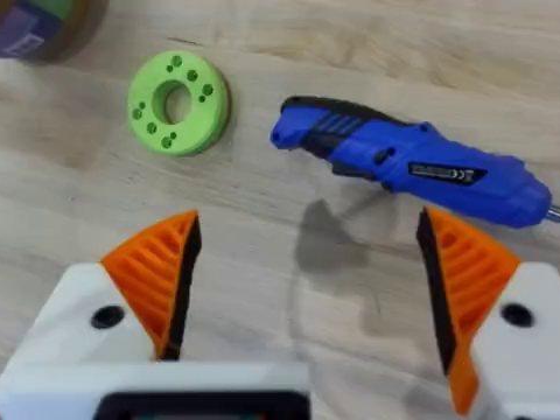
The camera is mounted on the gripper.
Prompt: Which is nearer in depth, the green disc or the screwdriver?
Response: The screwdriver

Prompt: Give the 3D distance separating the green disc at (175, 69) and the screwdriver at (380, 149). Answer in m.
Response: 0.191 m

Prompt: Measure the width of the green disc from the image. Answer in m.
Response: 0.088 m

Prompt: Would the screwdriver go between two walls 0.06 m apart? Reply YES or NO.
Response: YES

Prompt: How much length does the screwdriver have? Answer in m.
Response: 0.187 m

